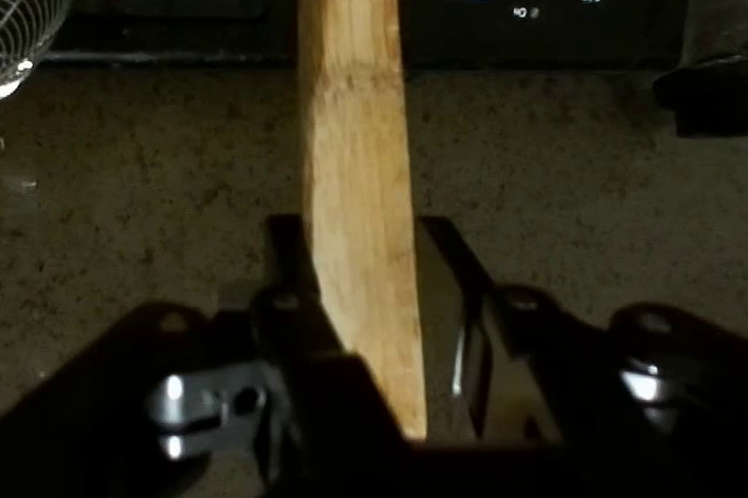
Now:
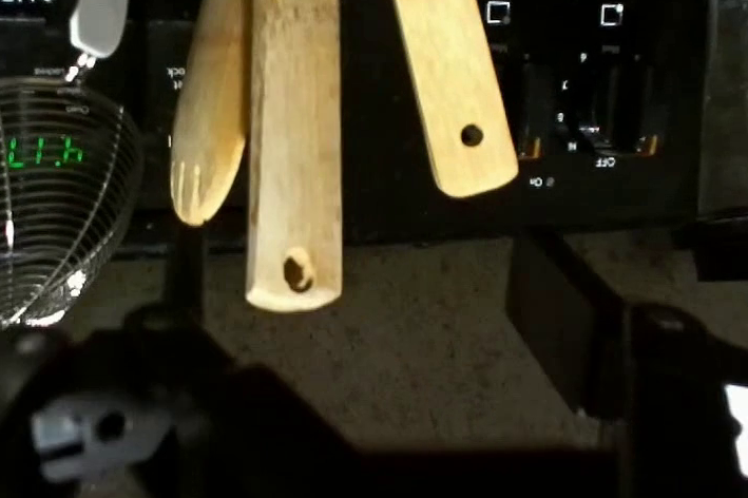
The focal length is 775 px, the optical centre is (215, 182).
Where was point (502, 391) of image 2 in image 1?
[477, 241]
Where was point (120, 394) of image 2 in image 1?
on the gripper
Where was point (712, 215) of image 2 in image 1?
[695, 61]
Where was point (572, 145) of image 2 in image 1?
out of view
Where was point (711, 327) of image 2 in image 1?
[688, 190]
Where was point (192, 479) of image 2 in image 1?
on the gripper
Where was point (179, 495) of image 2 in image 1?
on the gripper
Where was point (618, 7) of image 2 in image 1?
out of view
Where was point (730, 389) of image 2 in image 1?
on the gripper
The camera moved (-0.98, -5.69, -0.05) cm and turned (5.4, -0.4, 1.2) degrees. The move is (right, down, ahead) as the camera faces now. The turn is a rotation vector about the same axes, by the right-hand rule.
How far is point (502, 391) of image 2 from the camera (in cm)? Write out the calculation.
Match in image 1: (477, 241)
Lens distortion: small
Without the rotation = (477, 241) rotated by (-5.4, 0.4, -1.2) degrees = (488, 310)
Disparity in y = 310 - 391 = -81 px
Pixels from centre = 310 - 182 = 128 px
Depth = (focal length · move down - pixels from centre · move ahead) / disparity = (775 · (-5.69) - 128 · (-0.05)) / (-81) = (-4409.75 - (-6.4)) / (-81) = -4403.35 / (-81) = 54.4 cm
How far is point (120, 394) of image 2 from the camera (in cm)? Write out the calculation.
Match in image 1: it moves with the camera, so can't triangulate
Estimated depth ≈ 11.5 cm
